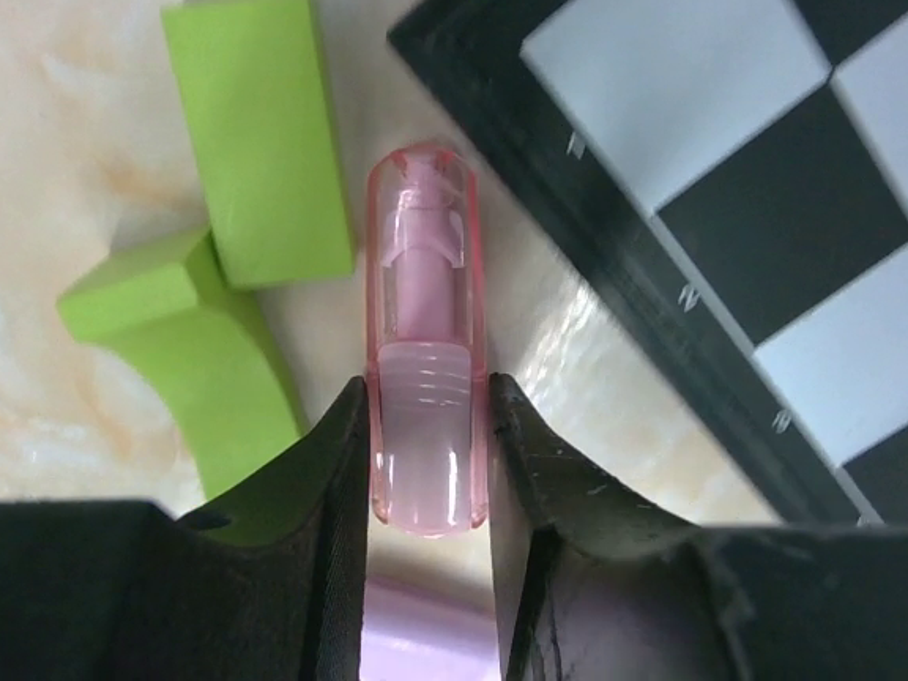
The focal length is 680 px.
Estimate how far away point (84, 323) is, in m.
0.122
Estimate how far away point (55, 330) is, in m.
0.146
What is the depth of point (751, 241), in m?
0.120
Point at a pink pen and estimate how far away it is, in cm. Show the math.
Pixel: (426, 275)
Opposite edges: (420, 144), (431, 534)
Size in the image = √((431 - 420)² + (534 - 144)²) = 390 px
Real size ≈ 7.7 cm
Depth = focal length × real size / size in the image = 680 × 7.7 / 390 = 13.4 cm
